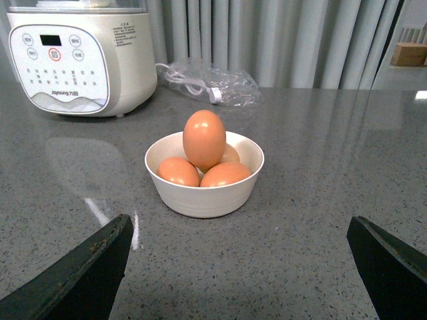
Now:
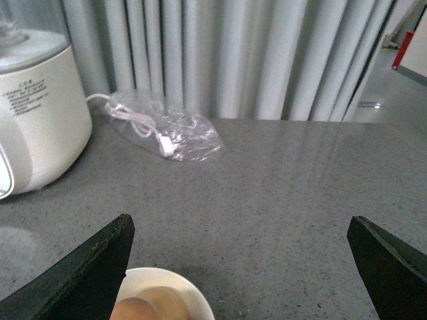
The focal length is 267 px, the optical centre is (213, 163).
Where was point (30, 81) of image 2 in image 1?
[127, 23]
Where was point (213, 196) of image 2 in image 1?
[255, 124]
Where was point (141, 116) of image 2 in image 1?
[193, 80]
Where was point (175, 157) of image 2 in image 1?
[222, 101]
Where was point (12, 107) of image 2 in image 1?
[115, 39]
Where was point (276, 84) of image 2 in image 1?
[308, 54]
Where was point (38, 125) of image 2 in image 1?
[128, 57]
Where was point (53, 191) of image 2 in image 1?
[130, 118]
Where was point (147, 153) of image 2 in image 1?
[199, 102]
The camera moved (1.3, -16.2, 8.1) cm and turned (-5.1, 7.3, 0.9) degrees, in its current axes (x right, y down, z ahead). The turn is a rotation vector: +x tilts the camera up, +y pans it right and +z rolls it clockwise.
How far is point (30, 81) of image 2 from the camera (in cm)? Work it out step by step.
Same point in image 1: (127, 23)
Lens distortion: small
Corrected for the turn = (127, 23) rotated by (5.1, -7.3, -0.9) degrees = (79, -16)
Disparity in y = -16 − 81 = -97 px
Pixels from centre = -16 − 163 = -179 px
Depth = (focal length × move down − pixels from centre × move ahead) ÷ disparity = (267 × (-16.2) − (-179) × 8.1) ÷ (-97) = (-4325.4 − (-1449.9)) ÷ (-97) = -2875.5 ÷ (-97) = 29.6 cm
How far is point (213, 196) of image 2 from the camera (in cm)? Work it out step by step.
Same point in image 1: (255, 124)
Lens distortion: small
Corrected for the turn = (255, 124) rotated by (5.1, -7.3, -0.9) degrees = (220, 100)
Disparity in y = 100 − 196 = -96 px
Pixels from centre = 100 − 163 = -63 px
Depth = (focal length × move down − pixels from centre × move ahead) ÷ disparity = (267 × (-16.2) − (-63) × 8.1) ÷ (-96) = (-4325.4 − (-510.3)) ÷ (-96) = -3815.1 ÷ (-96) = 39.7 cm
